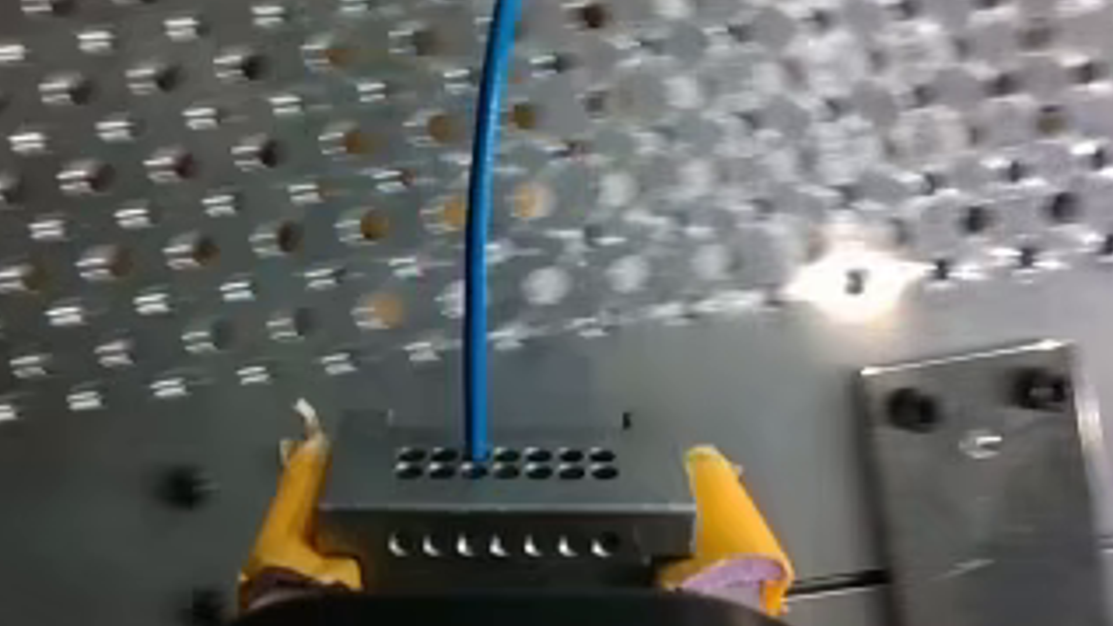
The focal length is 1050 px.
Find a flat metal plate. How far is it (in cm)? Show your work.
Position in the image: (988, 526)
Edge pixels: (880, 554), (1092, 527)
Size in pixels = sqrt((1092 - 880)^2 + (554 - 527)^2) = 214 px
Physical size: about 4.8 cm
Distance from the camera = focal length * physical size / size in pixels = 1050 * 4.8 / 214 = 23.6 cm
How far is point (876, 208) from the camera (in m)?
0.245
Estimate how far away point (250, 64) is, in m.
0.241
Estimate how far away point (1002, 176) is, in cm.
24.4
